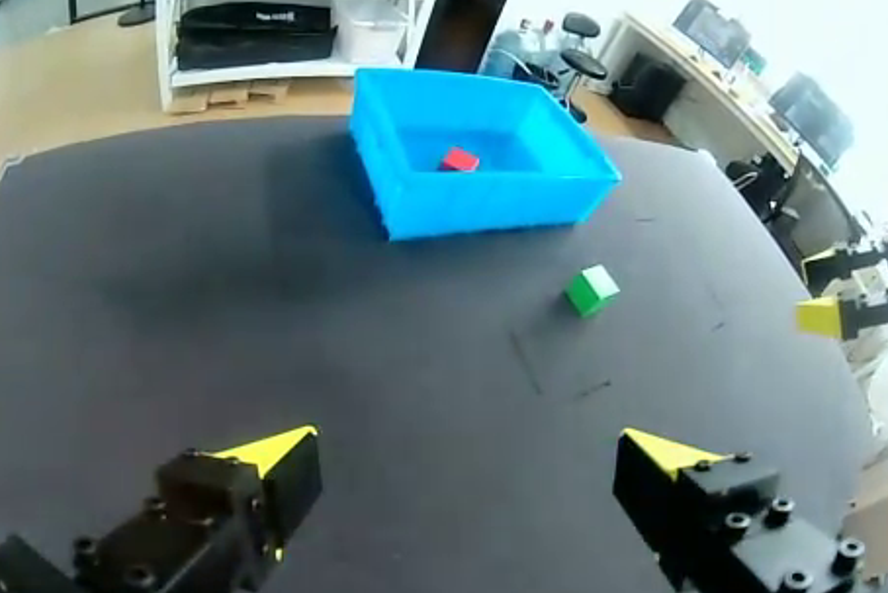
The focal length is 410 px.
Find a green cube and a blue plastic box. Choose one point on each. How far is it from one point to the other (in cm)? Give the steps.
Green cube: at (593, 286), depth ≈ 33.0 cm
Blue plastic box: at (540, 177), depth ≈ 32.4 cm
Difference in the image plane ≈ 10.0 cm
Depth difference = 33.0 - 32.4 = 0.6 cm
Total distance = √(difference in the image plane² + depth difference²) = √(10.0² + 0.6²) = 10.0 cm
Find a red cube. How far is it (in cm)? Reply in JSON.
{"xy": [458, 159], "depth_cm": 35.8}
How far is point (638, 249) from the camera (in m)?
0.436
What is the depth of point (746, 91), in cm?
205.6
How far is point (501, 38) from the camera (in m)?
1.944
